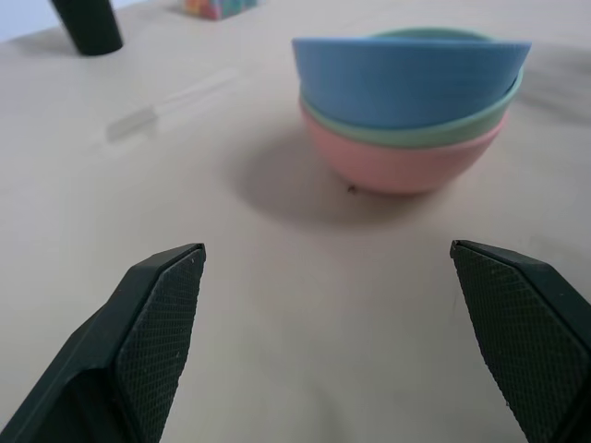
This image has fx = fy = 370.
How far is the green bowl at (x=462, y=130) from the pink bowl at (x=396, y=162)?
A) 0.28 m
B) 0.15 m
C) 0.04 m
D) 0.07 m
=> C
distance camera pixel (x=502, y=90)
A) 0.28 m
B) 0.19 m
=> B
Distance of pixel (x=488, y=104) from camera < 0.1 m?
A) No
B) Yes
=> A
